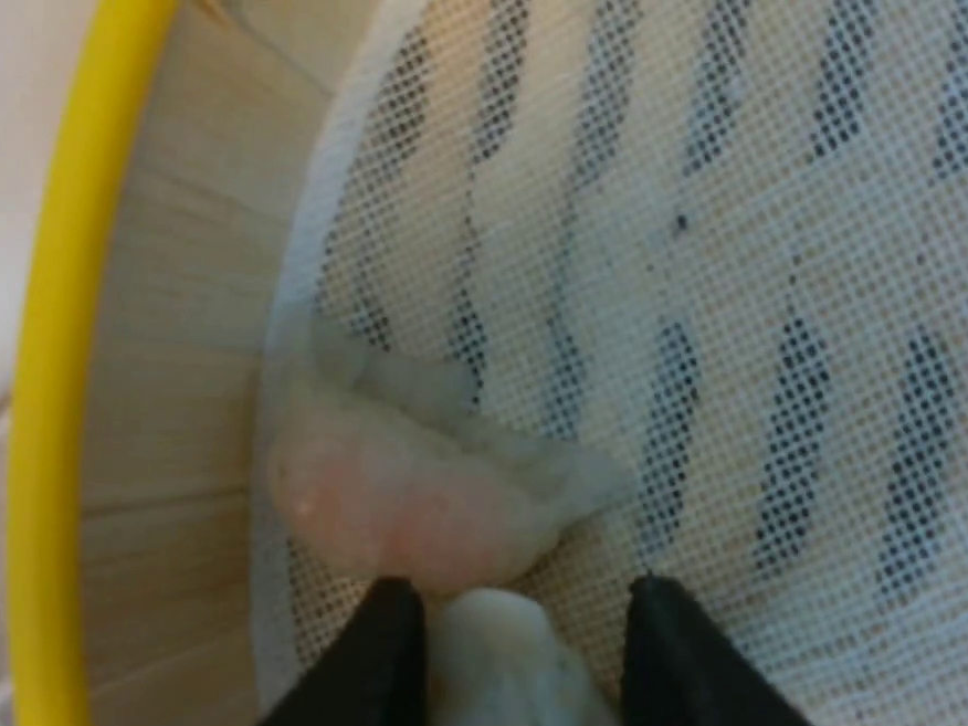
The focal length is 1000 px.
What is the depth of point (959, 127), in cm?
11.3
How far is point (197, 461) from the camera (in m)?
0.116
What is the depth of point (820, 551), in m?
0.111
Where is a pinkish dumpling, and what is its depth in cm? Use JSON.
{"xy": [402, 498], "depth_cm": 11.4}
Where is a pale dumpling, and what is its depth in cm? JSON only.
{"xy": [502, 708], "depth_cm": 10.3}
